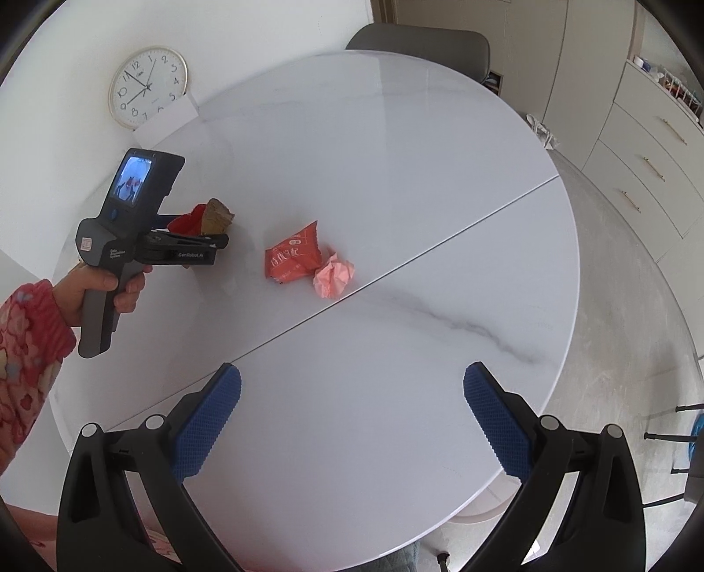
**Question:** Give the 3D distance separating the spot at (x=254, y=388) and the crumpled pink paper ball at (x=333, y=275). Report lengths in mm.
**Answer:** Approximately 135 millimeters

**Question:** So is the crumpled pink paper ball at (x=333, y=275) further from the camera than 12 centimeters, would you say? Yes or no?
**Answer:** Yes

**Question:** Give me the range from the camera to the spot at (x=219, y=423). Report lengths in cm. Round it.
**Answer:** Approximately 9 centimeters

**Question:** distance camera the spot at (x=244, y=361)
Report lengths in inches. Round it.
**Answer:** Approximately 10 inches

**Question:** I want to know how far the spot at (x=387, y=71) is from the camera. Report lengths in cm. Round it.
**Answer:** Approximately 49 centimeters

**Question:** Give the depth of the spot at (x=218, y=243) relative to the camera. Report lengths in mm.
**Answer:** Approximately 284 millimeters

